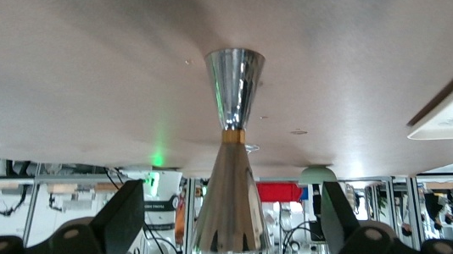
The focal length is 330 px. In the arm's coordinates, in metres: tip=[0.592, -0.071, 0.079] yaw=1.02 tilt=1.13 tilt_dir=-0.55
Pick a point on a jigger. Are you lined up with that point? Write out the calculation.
Jigger: at (234, 152)
Spot straight below the gripper: (232, 203)
Offset right in the picture ≈ -0.001 m
Offset up in the picture ≈ -0.023 m (measured parallel to the ground, though from here the point appears above the landing spot)
Picture right, in the arm's axes = (cos(yaw), sin(yaw)) = (cos(1.02), sin(1.02)) = (0.523, 0.852)
Picture up, in the arm's axes = (-sin(yaw), cos(yaw)) = (-0.852, 0.523)
Move = offset right × picture right + offset up × picture up = -0.001 × (0.523, 0.852) + (-0.023) × (-0.852, 0.523) = (0.019, -0.013) m
Goal = tip + move = (0.592, -0.071) + (0.019, -0.013) = (0.611, -0.084) m
Length of the move = √(0.019² + (-0.013)²) = 0.023 m
Lined up (within 0.02 m)? 0.023 ≥ 0.02, so no
